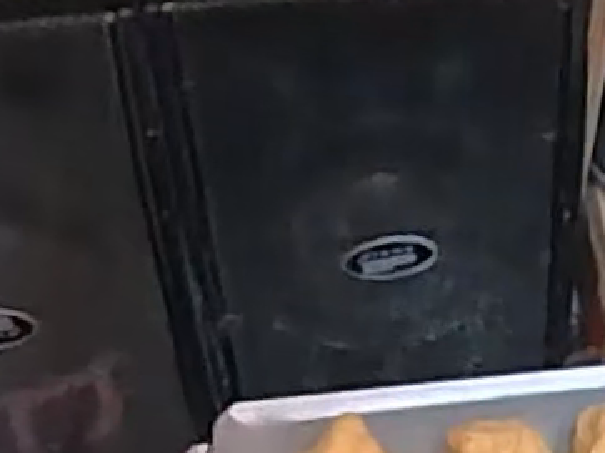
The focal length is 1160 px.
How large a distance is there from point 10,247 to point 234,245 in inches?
5.72

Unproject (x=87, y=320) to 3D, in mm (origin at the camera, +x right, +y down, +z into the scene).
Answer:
(-149, 66, 863)

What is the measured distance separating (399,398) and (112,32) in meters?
0.31

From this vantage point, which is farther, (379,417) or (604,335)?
(604,335)

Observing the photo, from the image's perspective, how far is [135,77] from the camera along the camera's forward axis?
0.74 metres

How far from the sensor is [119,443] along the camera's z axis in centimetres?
95.4

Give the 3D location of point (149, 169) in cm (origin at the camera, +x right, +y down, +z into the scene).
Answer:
(-9.7, -3.8, 77.7)

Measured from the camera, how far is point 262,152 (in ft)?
2.61

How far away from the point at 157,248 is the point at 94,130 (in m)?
0.09

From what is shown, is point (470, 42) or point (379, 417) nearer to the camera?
point (379, 417)

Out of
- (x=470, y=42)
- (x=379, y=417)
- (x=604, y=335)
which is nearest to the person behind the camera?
(x=379, y=417)

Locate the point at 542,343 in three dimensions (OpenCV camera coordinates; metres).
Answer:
(0.189, 0.093, 0.905)

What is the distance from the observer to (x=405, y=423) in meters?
0.53

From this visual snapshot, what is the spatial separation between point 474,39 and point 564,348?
0.960 ft

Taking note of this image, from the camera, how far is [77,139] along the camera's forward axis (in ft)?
2.57

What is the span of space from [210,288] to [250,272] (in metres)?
0.03

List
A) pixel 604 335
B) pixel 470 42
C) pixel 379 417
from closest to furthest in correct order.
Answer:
pixel 379 417, pixel 470 42, pixel 604 335

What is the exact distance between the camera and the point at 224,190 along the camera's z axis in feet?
2.65

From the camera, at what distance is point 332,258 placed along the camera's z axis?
0.86 metres

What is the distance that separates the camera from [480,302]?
0.89 metres

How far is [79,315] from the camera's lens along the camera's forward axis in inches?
33.79
